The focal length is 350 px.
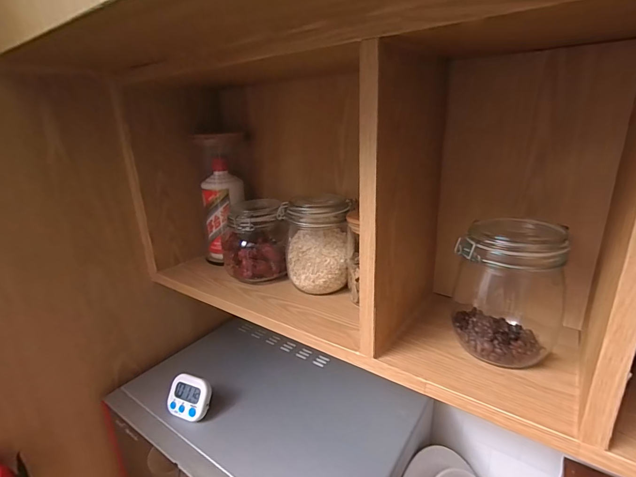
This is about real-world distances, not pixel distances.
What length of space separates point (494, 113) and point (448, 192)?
0.108 m

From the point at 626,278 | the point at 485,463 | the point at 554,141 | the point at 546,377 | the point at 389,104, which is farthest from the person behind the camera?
the point at 485,463

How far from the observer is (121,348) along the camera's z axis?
60.9 cm

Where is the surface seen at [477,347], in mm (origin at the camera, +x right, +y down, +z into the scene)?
(167, 113, 364)

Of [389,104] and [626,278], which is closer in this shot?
[626,278]

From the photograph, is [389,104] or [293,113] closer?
[389,104]

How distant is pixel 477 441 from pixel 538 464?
0.278ft

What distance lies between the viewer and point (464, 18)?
0.814 ft

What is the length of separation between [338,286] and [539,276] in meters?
0.259

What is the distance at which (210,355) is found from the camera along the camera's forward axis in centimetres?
65.0

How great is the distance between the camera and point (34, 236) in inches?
18.76

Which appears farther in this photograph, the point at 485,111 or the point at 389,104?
the point at 485,111

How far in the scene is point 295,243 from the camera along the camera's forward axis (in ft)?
1.843

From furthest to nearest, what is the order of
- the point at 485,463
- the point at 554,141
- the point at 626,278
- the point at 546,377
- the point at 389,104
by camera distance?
1. the point at 485,463
2. the point at 554,141
3. the point at 546,377
4. the point at 389,104
5. the point at 626,278

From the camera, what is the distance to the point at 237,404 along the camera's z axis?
55.1cm

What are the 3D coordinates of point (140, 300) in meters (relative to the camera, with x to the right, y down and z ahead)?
(-0.315, 0.109, 0.619)

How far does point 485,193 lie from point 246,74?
42.2 centimetres

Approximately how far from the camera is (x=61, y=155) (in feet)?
1.619

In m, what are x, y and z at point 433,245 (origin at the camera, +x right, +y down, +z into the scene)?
(0.161, 0.010, 0.487)

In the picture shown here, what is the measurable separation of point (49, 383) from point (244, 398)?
29.3cm

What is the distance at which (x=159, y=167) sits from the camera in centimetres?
58.6

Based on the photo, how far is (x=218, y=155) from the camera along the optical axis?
0.623 metres
